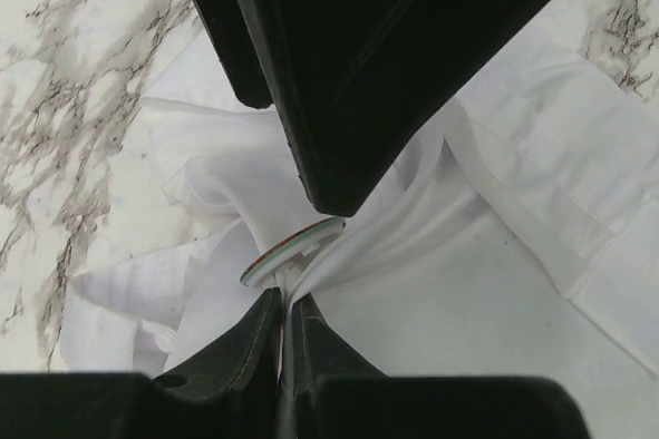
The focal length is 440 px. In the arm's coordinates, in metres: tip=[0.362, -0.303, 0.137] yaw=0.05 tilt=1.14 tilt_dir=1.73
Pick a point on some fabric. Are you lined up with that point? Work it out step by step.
Fabric: pixel (498, 254)
Going straight down, the gripper lands at: (337, 324)
Gap right in the image ~ 0.092 m
Gap up in the image ~ 0.035 m
Image right, in the arm's axes = (cos(yaw), sin(yaw)) = (cos(0.05), sin(0.05)) = (0.999, 0.050)
Image up, in the arm's axes = (-sin(yaw), cos(yaw)) = (-0.050, 0.999)
Move = gap right * image right + gap up * image up = 0.092 * (0.999, 0.050) + 0.035 * (-0.050, 0.999) = (0.090, 0.040) m
New position = tip + move = (0.362, -0.303) + (0.090, 0.040) = (0.452, -0.263) m
Distance to move = sqrt(0.090**2 + 0.040**2) = 0.098 m
Lined up (within 0.02 m)? 0.098 >= 0.02, so no
